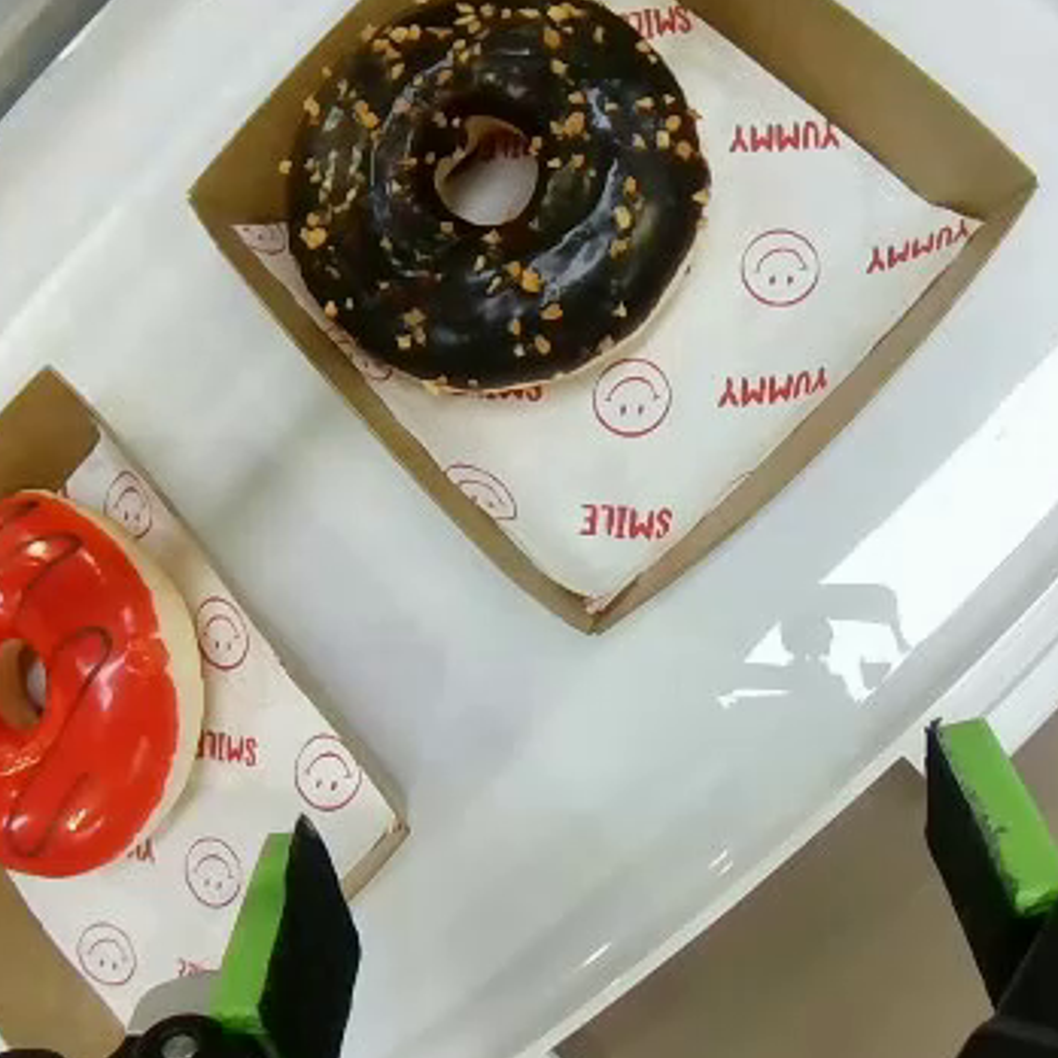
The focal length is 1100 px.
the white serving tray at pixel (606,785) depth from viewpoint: 235 millimeters
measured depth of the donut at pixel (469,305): 227 millimeters
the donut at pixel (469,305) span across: 92 millimeters
